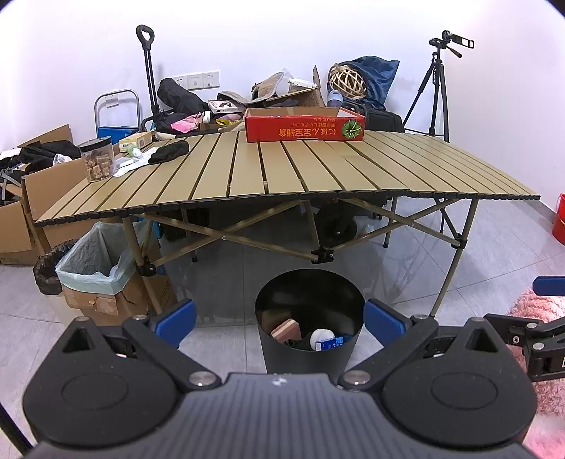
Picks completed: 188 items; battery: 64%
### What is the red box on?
The slatted table

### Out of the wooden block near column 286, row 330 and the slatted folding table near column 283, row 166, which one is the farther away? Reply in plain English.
Of the wooden block near column 286, row 330 and the slatted folding table near column 283, row 166, the camera is farther from the wooden block.

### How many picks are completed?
188 items

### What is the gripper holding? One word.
Nothing

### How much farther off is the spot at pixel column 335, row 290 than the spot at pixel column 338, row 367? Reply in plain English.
Measured from the camera, the spot at pixel column 335, row 290 sits behind the spot at pixel column 338, row 367 by 0.112m.

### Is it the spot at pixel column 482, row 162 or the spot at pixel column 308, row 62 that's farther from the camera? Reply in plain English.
When the spot at pixel column 482, row 162 and the spot at pixel column 308, row 62 are compared by camera distance, the farther is the spot at pixel column 308, row 62.

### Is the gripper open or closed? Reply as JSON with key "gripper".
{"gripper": "open"}

